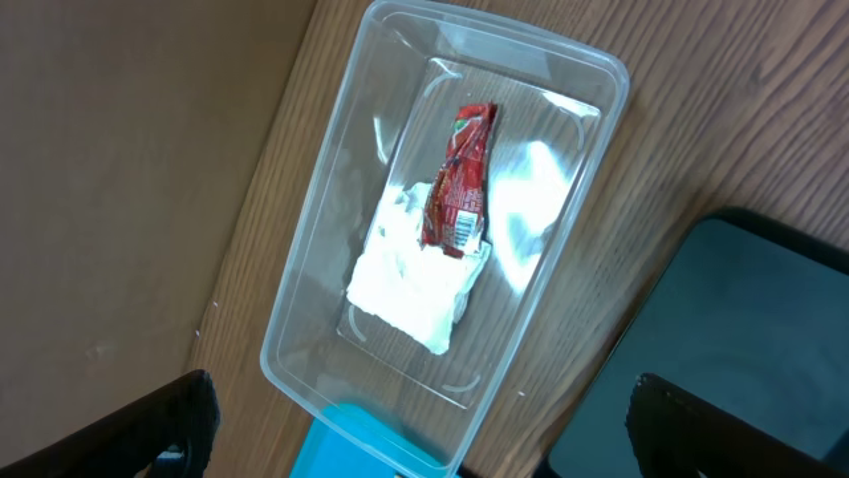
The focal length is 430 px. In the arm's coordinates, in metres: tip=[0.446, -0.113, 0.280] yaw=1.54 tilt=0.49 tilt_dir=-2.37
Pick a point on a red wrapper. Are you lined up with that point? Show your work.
Red wrapper: pixel (453, 227)
Going straight down, the gripper lands at: (547, 249)
Gap right in the image ≈ -0.073 m
Gap up in the image ≈ 0.019 m
Image right, in the arm's axes = (cos(yaw), sin(yaw)) = (cos(1.54), sin(1.54)) = (0.031, 1.000)
Image up, in the arm's axes = (-sin(yaw), cos(yaw)) = (-1.000, 0.031)
Move = gap right * image right + gap up * image up = -0.073 * (0.031, 1.000) + 0.019 * (-1.000, 0.031) = (-0.021, -0.072) m
Target = tip + move = (0.446, -0.113) + (-0.021, -0.072) = (0.425, -0.185) m
Length of the move = sqrt((-0.021)^2 + (-0.072)^2) = 0.075 m
Lined up (within 0.02 m)? 0.075 >= 0.02, so no
